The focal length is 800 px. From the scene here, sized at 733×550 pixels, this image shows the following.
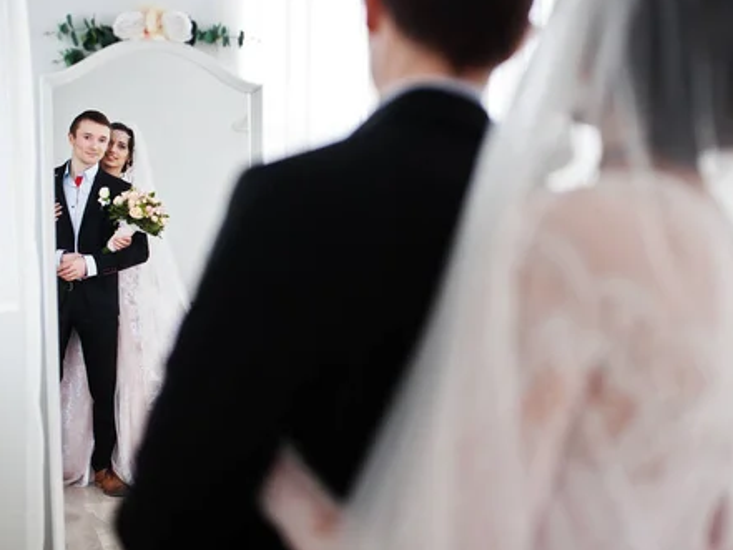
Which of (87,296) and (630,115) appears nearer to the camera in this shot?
(630,115)

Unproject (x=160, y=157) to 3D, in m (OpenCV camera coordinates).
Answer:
(-0.43, -0.25, 1.68)

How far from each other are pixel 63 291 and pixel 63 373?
6.9 inches

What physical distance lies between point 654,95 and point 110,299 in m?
1.34

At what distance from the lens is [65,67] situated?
65.9 inches

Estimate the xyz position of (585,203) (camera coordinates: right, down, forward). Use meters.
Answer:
(0.15, -0.05, 0.53)

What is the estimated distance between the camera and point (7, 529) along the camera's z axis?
5.54 ft

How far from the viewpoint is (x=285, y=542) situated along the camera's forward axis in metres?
0.63

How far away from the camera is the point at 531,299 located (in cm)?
55

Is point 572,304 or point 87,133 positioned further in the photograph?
point 87,133

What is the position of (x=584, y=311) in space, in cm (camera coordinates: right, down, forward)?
(15, 2, 53)

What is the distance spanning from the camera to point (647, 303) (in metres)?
0.54

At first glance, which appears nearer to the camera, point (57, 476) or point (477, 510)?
point (477, 510)

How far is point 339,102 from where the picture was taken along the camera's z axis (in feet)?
5.68

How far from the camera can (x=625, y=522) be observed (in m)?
0.58

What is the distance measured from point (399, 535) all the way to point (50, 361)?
1.27 meters

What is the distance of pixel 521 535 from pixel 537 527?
0.5 inches

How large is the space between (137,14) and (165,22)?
2.3 inches

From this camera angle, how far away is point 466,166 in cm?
60

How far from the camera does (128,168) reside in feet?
5.47

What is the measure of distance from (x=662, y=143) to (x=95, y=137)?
131 centimetres
